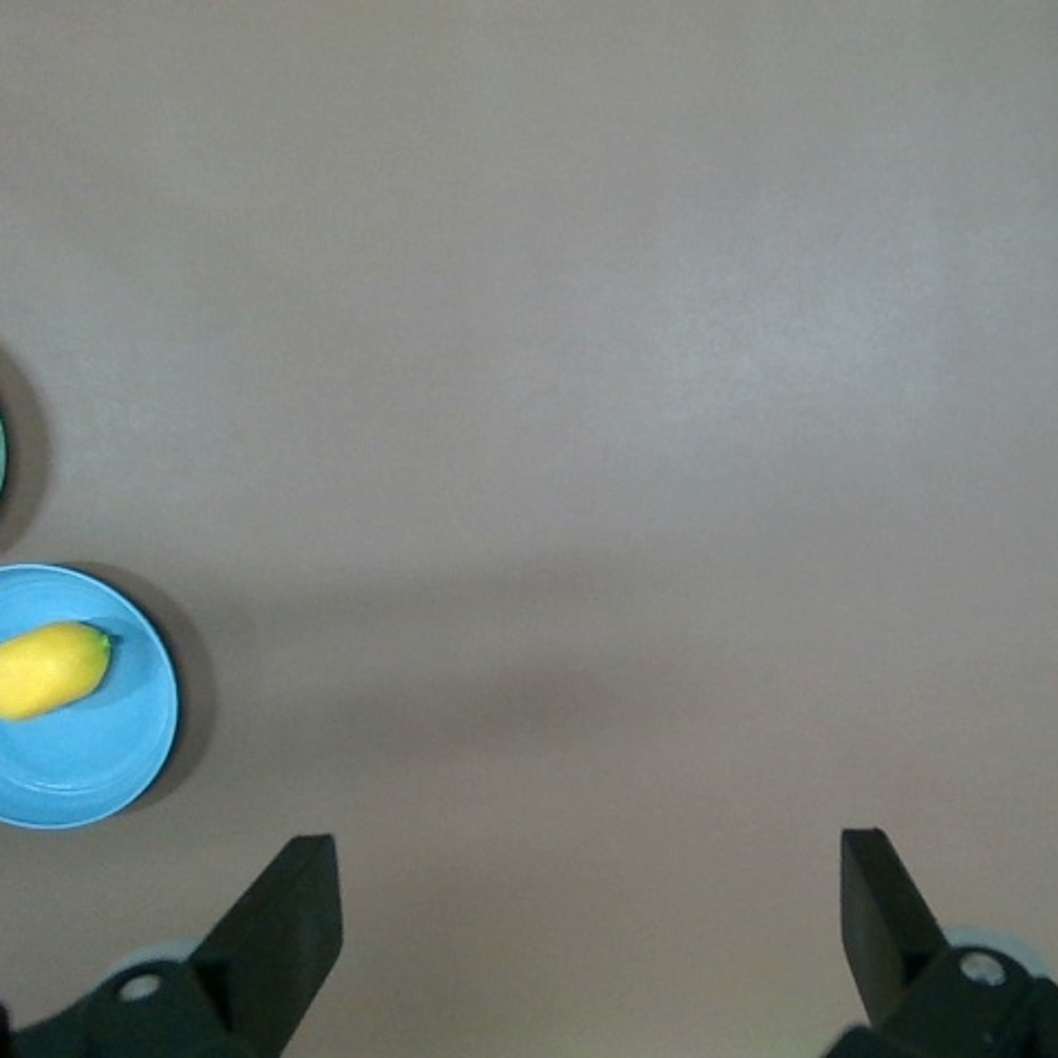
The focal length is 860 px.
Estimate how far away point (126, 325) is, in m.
0.61
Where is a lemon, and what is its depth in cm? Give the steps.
Pixel: (42, 671)
Edge pixels: (29, 634), (57, 705)
Size in pixels = sqrt((57 - 29)^2 + (705 - 634)^2) = 76 px
Actual size ≈ 5.3 cm
Depth = focal length * actual size / size in pixels = 860 * 5.3 / 76 = 60.0 cm
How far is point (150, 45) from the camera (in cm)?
58.5
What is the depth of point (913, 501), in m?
0.61
